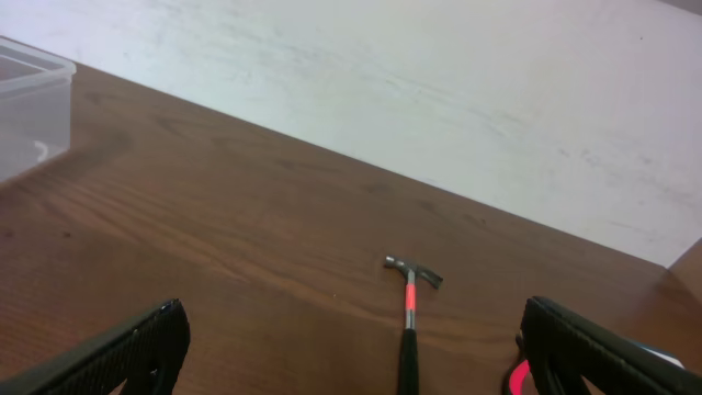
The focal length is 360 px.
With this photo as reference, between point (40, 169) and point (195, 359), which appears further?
point (40, 169)

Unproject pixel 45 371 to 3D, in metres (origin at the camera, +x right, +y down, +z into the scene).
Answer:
(-0.050, 0.029, 0.058)

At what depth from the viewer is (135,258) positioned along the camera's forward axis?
1.001 ft

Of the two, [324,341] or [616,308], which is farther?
[616,308]

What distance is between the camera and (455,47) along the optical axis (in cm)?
51.3

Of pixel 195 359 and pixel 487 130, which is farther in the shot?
pixel 487 130

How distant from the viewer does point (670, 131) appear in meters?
0.522

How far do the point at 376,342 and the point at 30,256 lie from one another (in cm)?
28.7

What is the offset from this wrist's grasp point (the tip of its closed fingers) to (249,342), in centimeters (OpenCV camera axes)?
(-7.5, 7.7, 17.6)

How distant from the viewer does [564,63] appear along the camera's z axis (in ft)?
1.644

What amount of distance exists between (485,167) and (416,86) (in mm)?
178

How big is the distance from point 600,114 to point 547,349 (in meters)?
0.573

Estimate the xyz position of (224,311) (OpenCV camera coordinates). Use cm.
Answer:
(-10.0, 9.3, 28.8)

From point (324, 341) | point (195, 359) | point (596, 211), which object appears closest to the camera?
point (195, 359)

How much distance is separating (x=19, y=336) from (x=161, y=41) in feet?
1.632

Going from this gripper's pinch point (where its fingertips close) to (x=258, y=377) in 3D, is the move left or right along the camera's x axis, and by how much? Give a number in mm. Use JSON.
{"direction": "left", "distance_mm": 63}

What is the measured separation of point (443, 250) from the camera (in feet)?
1.507

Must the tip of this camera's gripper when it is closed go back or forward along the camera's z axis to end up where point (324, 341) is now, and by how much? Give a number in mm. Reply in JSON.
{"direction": "forward", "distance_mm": 196}

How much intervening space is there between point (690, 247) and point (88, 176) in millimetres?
892

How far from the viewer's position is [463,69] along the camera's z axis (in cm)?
52.4

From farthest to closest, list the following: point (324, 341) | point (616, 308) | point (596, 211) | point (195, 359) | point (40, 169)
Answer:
1. point (596, 211)
2. point (616, 308)
3. point (40, 169)
4. point (324, 341)
5. point (195, 359)

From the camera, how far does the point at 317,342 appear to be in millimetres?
288

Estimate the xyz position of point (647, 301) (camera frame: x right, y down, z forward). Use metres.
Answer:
(0.429, 0.150, 0.504)

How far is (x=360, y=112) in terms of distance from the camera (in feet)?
1.894

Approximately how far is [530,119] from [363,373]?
456 mm

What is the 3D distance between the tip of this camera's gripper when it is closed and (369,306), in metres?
0.255

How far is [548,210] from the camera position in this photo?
607 millimetres
